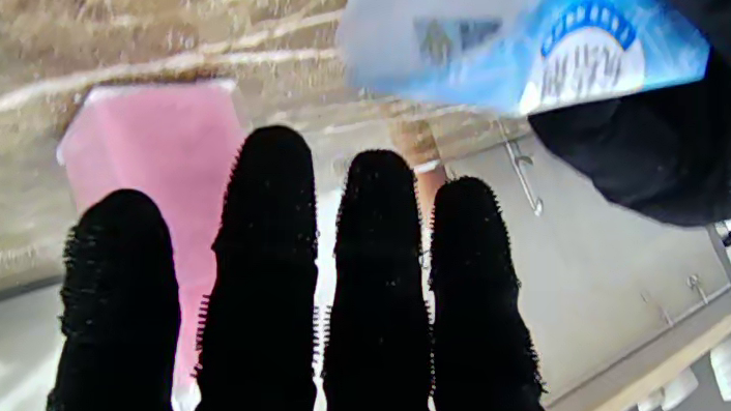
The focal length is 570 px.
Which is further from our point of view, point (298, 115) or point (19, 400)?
point (19, 400)

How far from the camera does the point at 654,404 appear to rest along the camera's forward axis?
84.9 centimetres

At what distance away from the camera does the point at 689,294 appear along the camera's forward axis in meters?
0.94

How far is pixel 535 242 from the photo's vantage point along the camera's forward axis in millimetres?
859

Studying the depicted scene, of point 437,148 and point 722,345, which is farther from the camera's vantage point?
point 722,345

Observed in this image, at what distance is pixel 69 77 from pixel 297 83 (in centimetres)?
10.0

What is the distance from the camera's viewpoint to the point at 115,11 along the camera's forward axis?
152 millimetres

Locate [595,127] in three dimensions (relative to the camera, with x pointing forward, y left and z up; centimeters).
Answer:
(15.2, -6.2, 2.1)

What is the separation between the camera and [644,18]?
0.12 m

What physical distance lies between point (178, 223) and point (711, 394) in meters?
0.99

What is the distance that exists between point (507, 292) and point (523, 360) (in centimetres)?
1.2

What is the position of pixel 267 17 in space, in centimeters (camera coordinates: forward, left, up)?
(18.3, 3.1, 6.0)

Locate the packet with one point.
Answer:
(548, 11)

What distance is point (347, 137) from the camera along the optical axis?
394mm

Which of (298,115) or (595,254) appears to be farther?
(595,254)

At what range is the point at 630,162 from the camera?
0.520 ft

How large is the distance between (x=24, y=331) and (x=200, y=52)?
20.61 inches

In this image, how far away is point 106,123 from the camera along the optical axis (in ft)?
0.62
